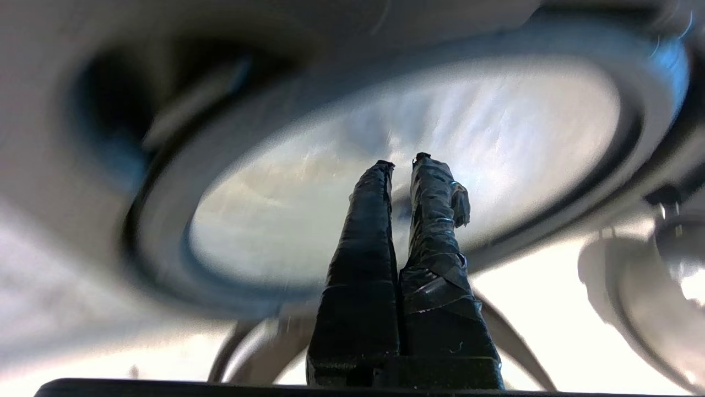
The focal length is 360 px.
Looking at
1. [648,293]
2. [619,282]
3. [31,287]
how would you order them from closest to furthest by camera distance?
1. [31,287]
2. [648,293]
3. [619,282]

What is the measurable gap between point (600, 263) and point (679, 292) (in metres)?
0.158

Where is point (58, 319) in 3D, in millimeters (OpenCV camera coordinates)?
(-321, 125, 398)

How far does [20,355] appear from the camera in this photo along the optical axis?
1.314 ft

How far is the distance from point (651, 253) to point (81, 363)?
0.721 metres

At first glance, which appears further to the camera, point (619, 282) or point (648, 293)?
point (619, 282)

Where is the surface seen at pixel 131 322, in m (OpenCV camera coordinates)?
(-0.264, 0.141, 0.436)

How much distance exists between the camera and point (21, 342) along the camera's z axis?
0.403 metres

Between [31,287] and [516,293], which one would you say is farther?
[516,293]

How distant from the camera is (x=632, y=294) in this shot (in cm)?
50.7

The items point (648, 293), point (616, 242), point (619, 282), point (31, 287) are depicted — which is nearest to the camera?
point (31, 287)

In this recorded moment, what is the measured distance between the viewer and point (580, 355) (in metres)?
0.479

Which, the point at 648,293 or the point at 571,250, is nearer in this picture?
the point at 648,293

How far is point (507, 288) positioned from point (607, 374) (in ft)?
0.511

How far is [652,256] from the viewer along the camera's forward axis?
480 millimetres

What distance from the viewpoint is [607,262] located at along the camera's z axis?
595 millimetres

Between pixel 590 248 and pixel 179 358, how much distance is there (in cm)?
65.6

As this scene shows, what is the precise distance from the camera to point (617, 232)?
610 millimetres

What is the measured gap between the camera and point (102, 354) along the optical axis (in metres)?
0.414

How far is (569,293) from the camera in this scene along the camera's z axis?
549 mm

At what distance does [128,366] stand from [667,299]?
2.154 ft

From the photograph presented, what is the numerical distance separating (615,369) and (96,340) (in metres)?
0.647

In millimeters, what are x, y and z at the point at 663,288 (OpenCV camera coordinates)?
(397, 105, 456)
